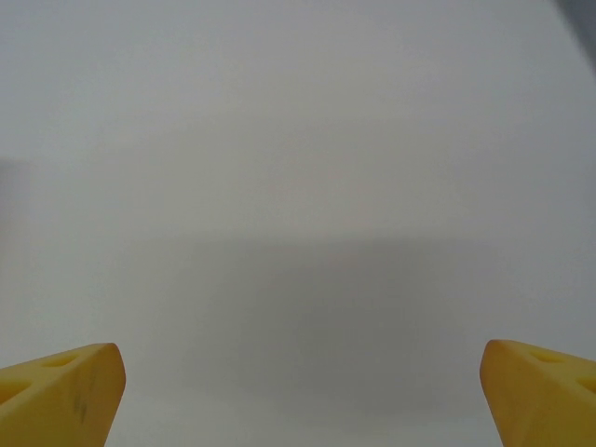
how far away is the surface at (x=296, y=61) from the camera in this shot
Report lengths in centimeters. 28.5 cm
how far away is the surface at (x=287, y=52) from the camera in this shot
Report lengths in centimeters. 29.0 cm
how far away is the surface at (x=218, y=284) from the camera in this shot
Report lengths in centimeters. 19.8 cm
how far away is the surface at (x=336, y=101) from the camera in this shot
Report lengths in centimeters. 26.5 cm
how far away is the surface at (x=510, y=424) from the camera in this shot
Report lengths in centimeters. 8.3 cm
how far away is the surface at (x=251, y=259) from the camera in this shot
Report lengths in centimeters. 20.6 cm
